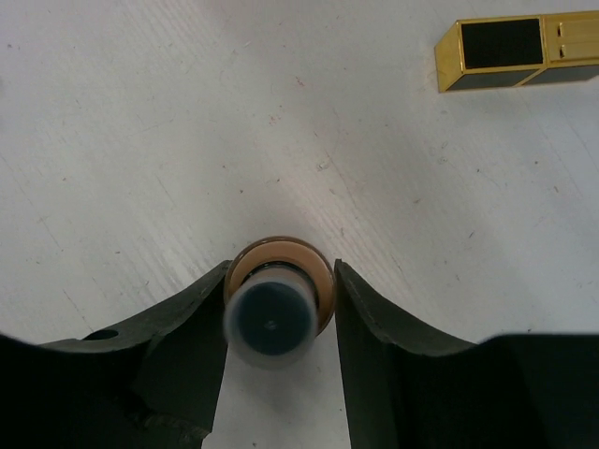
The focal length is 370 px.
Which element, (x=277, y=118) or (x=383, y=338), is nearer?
(x=383, y=338)

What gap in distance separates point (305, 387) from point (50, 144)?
0.16 m

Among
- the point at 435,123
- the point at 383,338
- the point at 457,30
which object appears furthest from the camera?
the point at 435,123

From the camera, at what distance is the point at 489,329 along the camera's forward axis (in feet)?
0.56

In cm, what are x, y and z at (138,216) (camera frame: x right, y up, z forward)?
(-7.3, 0.6, 16.5)

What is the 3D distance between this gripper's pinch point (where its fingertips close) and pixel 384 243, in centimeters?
5.1

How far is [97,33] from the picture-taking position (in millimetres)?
165

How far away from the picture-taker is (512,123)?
17.3 centimetres

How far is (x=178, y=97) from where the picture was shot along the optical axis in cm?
16.6

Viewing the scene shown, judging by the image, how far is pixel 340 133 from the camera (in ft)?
0.56

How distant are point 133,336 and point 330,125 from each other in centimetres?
12.7

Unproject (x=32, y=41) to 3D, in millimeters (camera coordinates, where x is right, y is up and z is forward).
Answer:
(-120, 85, 163)

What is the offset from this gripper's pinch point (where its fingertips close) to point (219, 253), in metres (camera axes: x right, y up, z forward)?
(-0.030, 0.006, 0.017)

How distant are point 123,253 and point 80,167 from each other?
4.3 cm

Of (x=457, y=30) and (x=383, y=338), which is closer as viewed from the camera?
(x=383, y=338)

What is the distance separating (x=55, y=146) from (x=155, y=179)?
1.86 inches

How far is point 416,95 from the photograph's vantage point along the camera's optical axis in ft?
0.56

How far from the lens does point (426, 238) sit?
0.561ft

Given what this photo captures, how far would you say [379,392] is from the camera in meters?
0.07

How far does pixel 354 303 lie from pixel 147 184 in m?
0.11

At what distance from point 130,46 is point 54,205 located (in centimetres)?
8.0

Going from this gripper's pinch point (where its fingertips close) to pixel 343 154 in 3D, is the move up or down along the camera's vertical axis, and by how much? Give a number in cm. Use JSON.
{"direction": "up", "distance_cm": 5.1}

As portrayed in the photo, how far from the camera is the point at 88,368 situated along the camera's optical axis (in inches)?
1.82

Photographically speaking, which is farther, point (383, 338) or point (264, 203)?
point (264, 203)

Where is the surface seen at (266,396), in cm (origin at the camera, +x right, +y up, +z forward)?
(-1.5, -7.6, 16.7)

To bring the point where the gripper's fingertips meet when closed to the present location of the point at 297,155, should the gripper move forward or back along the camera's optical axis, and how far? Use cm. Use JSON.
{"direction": "forward", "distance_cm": 1.9}

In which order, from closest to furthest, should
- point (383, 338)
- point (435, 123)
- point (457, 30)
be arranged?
point (383, 338) → point (457, 30) → point (435, 123)
